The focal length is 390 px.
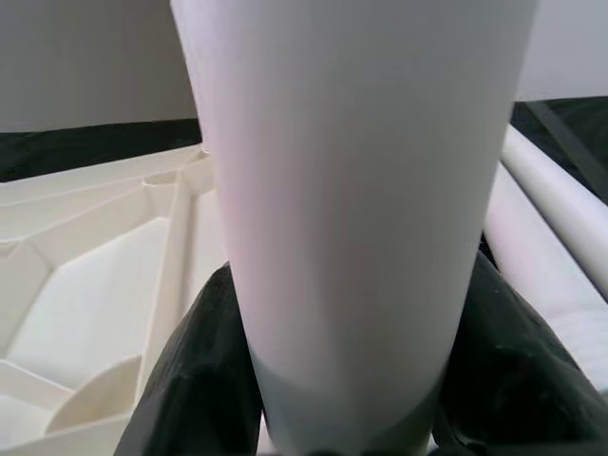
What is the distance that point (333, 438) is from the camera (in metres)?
0.061

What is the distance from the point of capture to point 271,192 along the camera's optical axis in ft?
0.170

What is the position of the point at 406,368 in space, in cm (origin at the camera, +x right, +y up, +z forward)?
(1.5, -2.1, 5.6)

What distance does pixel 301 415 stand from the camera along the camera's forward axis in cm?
6.1

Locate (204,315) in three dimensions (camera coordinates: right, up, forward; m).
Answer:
(-0.017, -0.015, 0.064)

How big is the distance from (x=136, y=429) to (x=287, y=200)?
0.132ft

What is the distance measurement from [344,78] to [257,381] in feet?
0.164

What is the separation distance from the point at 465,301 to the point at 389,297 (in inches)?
0.70

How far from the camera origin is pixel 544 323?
0.061 meters

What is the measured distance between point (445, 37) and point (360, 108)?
12mm

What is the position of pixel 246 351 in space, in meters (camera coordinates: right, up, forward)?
(-0.009, -0.021, 0.062)

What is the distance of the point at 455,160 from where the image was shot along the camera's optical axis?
0.052 metres

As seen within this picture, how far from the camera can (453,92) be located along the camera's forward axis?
4.8cm

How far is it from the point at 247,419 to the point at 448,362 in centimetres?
3.4

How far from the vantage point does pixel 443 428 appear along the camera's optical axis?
0.066 metres

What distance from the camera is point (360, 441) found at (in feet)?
0.201

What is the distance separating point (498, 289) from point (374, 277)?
25mm

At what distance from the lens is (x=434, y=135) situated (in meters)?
0.049
